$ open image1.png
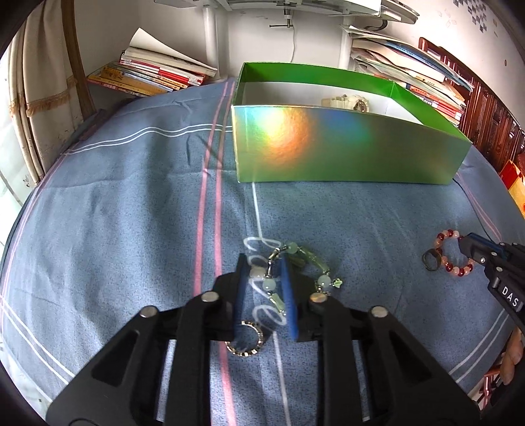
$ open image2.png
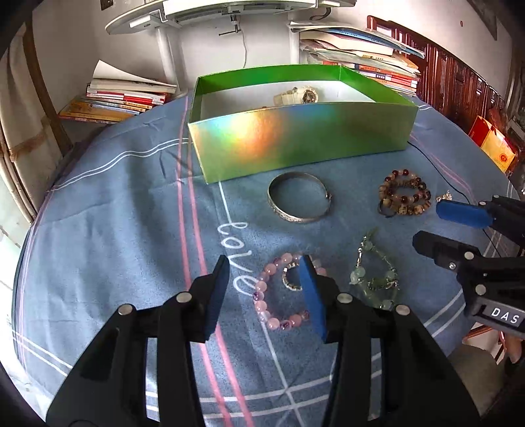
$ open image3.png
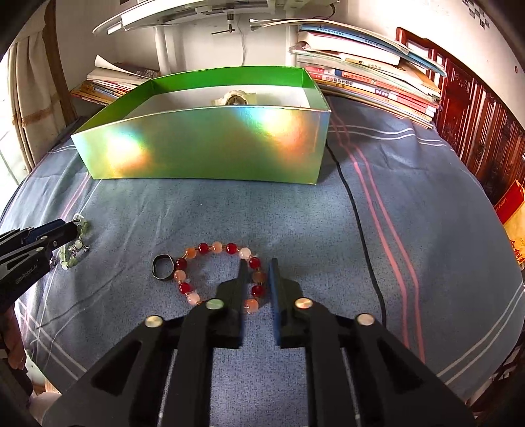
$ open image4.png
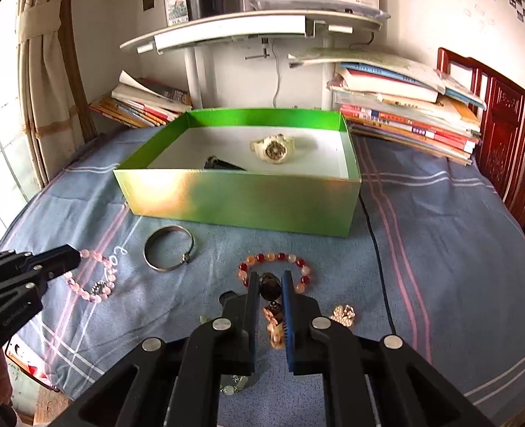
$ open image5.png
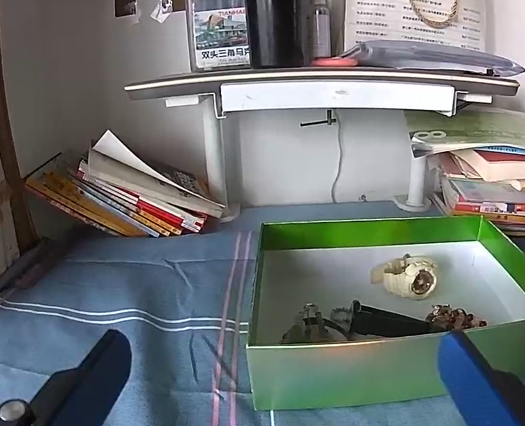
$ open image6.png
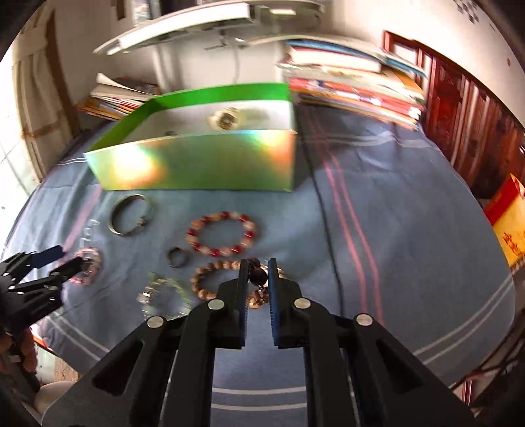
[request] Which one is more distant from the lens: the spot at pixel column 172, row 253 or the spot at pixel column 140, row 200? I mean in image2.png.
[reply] The spot at pixel column 140, row 200.
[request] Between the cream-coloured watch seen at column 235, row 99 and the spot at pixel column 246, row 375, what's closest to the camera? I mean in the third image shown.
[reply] The spot at pixel column 246, row 375.
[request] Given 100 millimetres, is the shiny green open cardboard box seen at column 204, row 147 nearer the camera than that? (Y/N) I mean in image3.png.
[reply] N.
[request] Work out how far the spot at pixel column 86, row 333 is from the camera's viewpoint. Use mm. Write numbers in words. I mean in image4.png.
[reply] One hundred sixty-two millimetres.
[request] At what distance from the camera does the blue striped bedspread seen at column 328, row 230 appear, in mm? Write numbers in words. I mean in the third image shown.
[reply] One hundred fifty millimetres.
